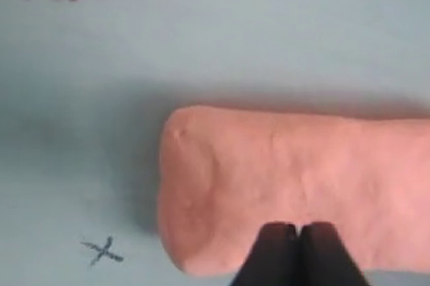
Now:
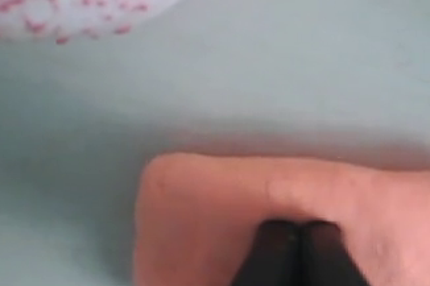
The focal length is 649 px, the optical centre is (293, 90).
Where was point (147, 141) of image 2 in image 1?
[151, 99]
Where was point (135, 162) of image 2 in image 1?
[141, 119]
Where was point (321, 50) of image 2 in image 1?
[302, 11]
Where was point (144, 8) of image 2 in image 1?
out of view
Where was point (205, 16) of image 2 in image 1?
out of view
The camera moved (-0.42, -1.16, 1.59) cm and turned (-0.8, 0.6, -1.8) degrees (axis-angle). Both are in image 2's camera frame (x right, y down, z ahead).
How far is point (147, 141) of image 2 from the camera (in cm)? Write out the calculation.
Match in image 1: (151, 99)
Lens distortion: small
Corrected for the turn = (151, 99) rotated by (0.8, -0.6, 1.8) degrees = (144, 85)
Parallax in y = 85 − 141 = -56 px
Pixels from centre = 85 − 90 = -5 px
Depth = (focal length × move down − pixels from centre × move ahead) / parallax = (649 × (-1.16) − (-5) × 1.59) / (-56) = (-752.84 − (-7.95)) / (-56) = -744.89 / (-56) = 13.3 cm
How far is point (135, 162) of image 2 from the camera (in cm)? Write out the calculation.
Match in image 1: (141, 119)
Lens distortion: small
Corrected for the turn = (141, 119) rotated by (0.8, -0.6, 1.8) degrees = (133, 105)
Parallax in y = 105 − 162 = -57 px
Pixels from centre = 105 − 90 = 15 px
Depth = (focal length × move down − pixels from centre × move ahead) / parallax = (649 × (-1.16) − 15 × 1.59) / (-57) = (-752.84 − 23.85) / (-57) = -776.69 / (-57) = 13.6 cm
